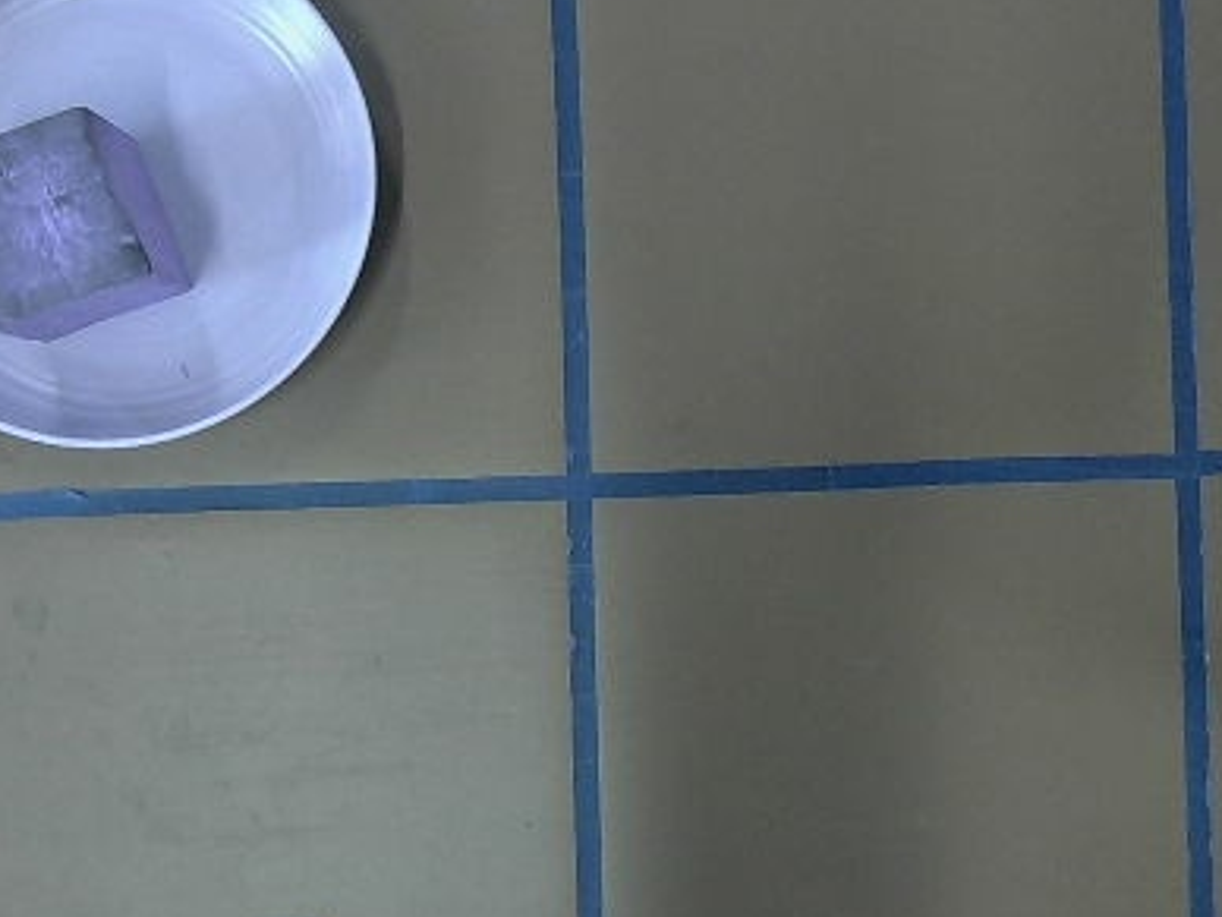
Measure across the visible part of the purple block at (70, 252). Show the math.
True size ≈ 7.0 cm
Endpoints: (26, 124), (94, 321)
Size in the image = √((94 - 26)² + (321 - 124)²) = 208 px
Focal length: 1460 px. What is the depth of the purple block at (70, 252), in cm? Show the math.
Distance = focal length · true size / size in the image = 1460 · 7.0 / 208 = 49.1 cm
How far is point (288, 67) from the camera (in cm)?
55.7
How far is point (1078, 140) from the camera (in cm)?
57.7
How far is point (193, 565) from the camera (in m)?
0.556
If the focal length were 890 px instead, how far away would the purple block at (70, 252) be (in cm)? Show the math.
Distance = focal length · true size / size in the image = 890 · 7.0 / 208 = 30.0 cm
